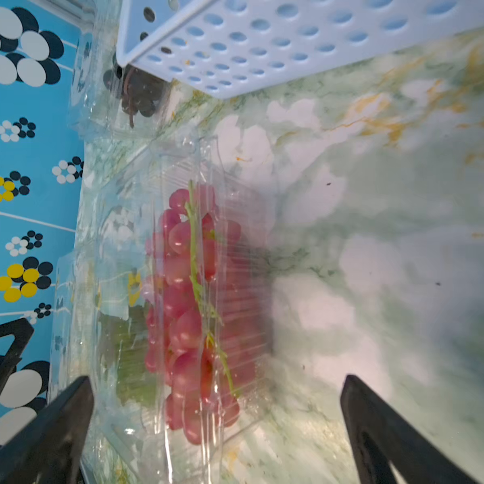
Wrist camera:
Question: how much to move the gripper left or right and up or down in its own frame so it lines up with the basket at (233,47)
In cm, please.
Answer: 1.1 centimeters right and 10.7 centimeters up

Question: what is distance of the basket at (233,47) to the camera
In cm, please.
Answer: 13.9 centimeters

